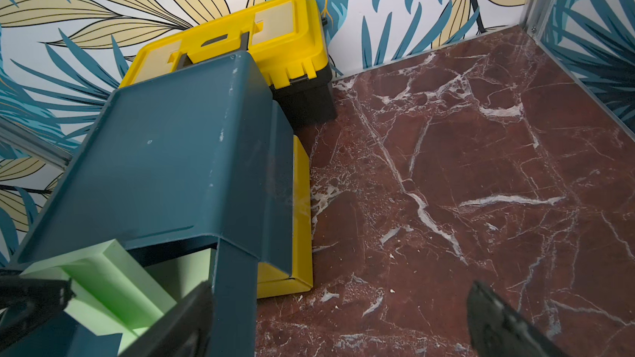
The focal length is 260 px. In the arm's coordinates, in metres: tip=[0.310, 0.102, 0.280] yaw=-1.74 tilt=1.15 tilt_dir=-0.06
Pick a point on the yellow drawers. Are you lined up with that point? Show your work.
Yellow drawers: at (301, 219)
Where the gripper would land if it went straight down: (396, 344)
Gap right in the image ≈ -0.107 m
Gap up in the image ≈ 0.129 m
Image right, in the arm's axes = (cos(yaw), sin(yaw)) = (cos(-1.74), sin(-1.74)) = (-0.168, -0.986)
Image up, in the arm's axes = (-sin(yaw), cos(yaw)) = (0.986, -0.168)
Move = gap right · image right + gap up · image up = -0.107 · (-0.168, -0.986) + 0.129 · (0.986, -0.168) = (0.145, 0.084) m
Goal = tip + move = (0.310, 0.102) + (0.145, 0.084) = (0.455, 0.186) m
Length of the move = √(0.145² + 0.084²) = 0.168 m
Lined up (within 0.02 m)? 0.168 ≥ 0.02, so no
